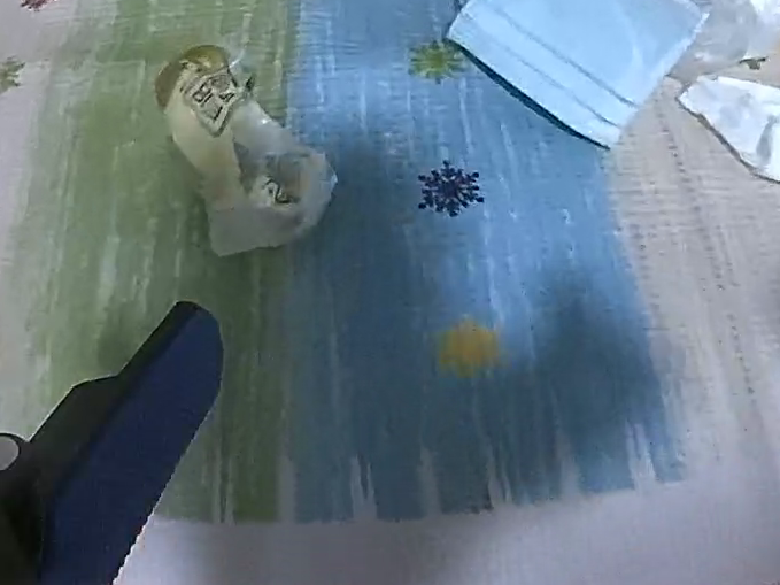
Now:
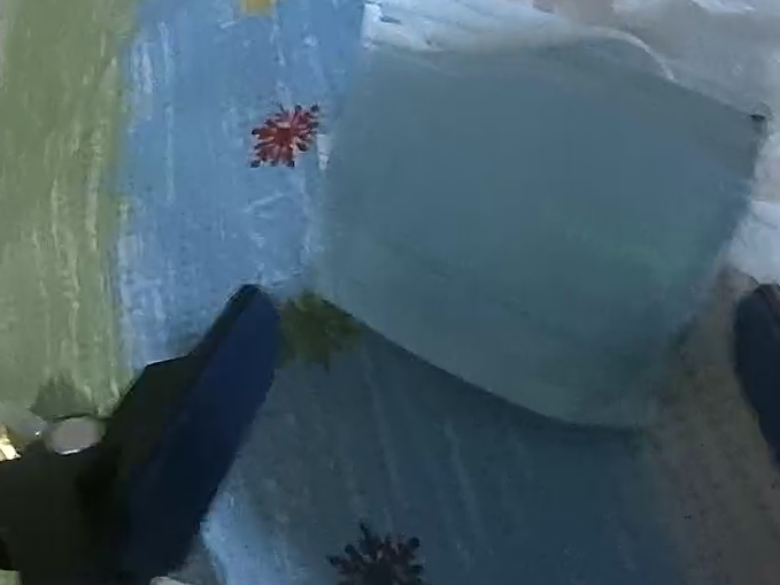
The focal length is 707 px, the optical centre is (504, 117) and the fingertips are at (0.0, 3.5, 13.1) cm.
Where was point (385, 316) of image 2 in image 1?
[491, 59]
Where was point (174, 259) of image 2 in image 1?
[340, 6]
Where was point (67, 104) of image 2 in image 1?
out of view
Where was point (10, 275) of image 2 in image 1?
out of view
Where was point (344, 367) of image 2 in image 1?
[448, 84]
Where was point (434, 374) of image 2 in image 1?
[511, 93]
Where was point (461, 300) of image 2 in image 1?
[543, 57]
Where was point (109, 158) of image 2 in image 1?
out of view
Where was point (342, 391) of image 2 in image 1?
[444, 95]
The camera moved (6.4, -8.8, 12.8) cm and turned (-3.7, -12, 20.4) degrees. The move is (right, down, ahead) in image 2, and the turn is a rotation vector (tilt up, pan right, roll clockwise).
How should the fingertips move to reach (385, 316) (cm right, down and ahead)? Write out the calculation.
In image 1: (491, 59)
Lens distortion: small
Without the rotation = (491, 59) rotated by (3.7, 12, -20.4) degrees = (610, -6)
Shift in y = -6 - 316 = -322 px
Pixels from centre = -6 - 117 = -123 px
Depth = (focal length * move down - pixels from centre * move ahead) / shift = (707 * (-8.8) - (-123) * 12.8) / (-322) = (-6221.6 - (-1574.4)) / (-322) = -4647.2 / (-322) = 14.4 cm
Right of the camera: about -2.5 cm
Down from the camera: about 4.2 cm
Offset = (right, down, depth) - fingertips = (-2.5, 4.2, 14.4) - (0.0, 3.5, 13.1) = (-2.5, 0.7, 1.3) cm
If I closed now, would that point be between the fingertips? maybe
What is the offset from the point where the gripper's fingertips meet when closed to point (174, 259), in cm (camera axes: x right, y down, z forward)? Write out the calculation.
In image 1: (340, 6)
Lens distortion: too large to triangulate
Depth: about 17.4 cm
Right of the camera: about -9.0 cm
Down from the camera: about 3.8 cm
Offset = (right, down, depth) - fingertips = (-9.0, 3.8, 17.4) - (0.0, 3.5, 13.1) = (-9.0, 0.3, 4.3) cm
If I closed now, would that point be between the fingertips? no
